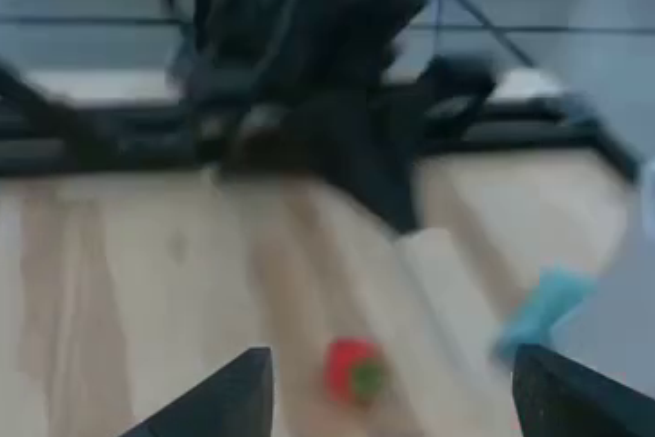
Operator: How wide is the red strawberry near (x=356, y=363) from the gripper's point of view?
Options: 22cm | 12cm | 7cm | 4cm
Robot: 4cm
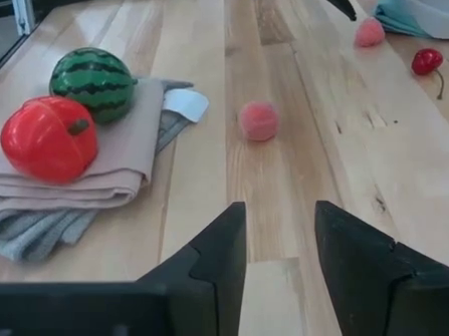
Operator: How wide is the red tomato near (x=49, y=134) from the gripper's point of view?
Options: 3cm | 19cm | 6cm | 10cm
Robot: 6cm
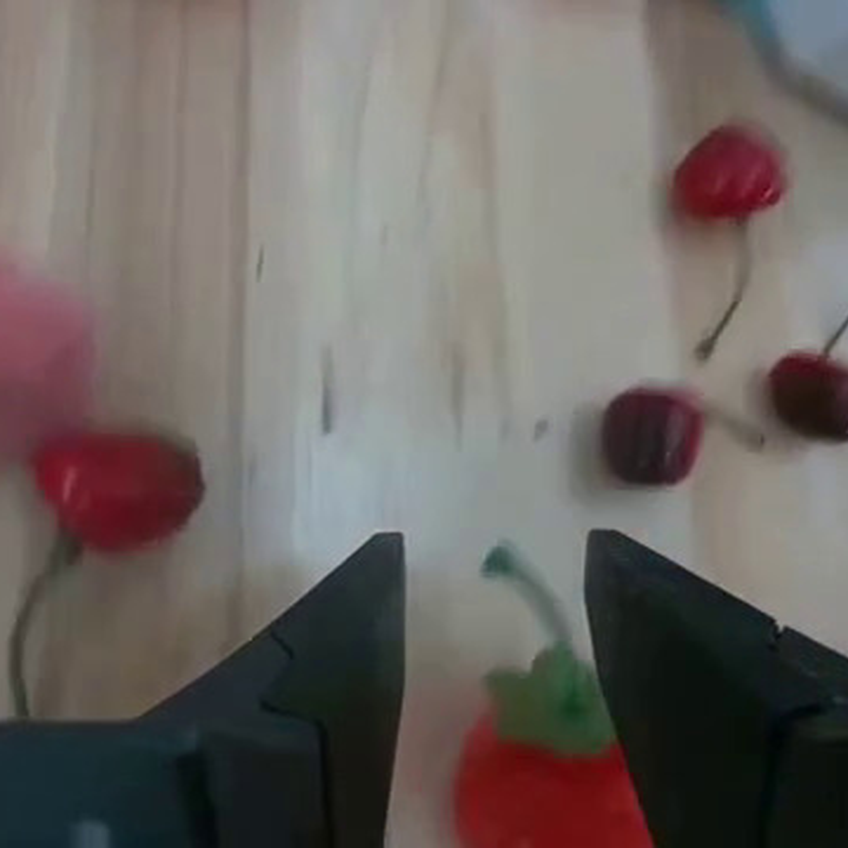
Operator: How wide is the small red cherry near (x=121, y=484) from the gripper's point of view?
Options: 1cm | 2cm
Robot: 2cm
